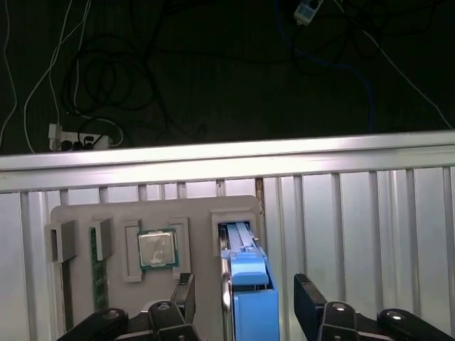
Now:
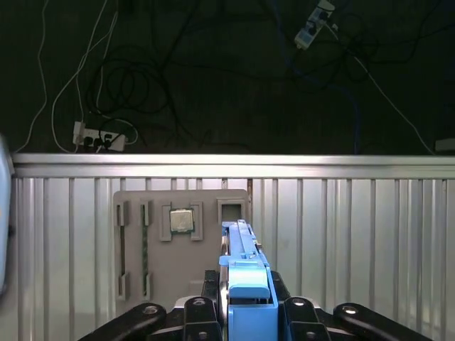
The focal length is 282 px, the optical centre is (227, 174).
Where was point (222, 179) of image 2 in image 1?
[217, 181]
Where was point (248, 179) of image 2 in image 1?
[256, 179]
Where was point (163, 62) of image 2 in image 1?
[147, 51]
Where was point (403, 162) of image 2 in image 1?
out of view
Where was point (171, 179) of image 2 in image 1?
[138, 186]
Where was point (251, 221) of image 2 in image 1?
[265, 241]
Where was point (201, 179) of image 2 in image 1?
[184, 183]
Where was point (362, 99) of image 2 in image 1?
[375, 79]
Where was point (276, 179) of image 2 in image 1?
[299, 176]
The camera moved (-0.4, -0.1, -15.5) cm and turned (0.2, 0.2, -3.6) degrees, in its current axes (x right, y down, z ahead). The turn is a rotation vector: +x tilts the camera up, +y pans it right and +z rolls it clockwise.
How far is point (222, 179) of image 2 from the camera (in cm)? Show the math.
Match in image 1: (217, 181)
Lens distortion: small
Without the rotation = (217, 181) rotated by (-0.2, -0.2, 3.6) degrees = (216, 181)
Parallax in x = 216 - 222 = -6 px, too small to triangulate
Depth by eye: about 44.6 cm
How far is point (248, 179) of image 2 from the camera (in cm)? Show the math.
Match in image 1: (256, 179)
Lens distortion: small
Without the rotation = (256, 179) rotated by (-0.2, -0.2, 3.6) degrees = (255, 182)
Parallax in x = 255 - 248 = 7 px, too small to triangulate
Depth by eye: about 44.8 cm
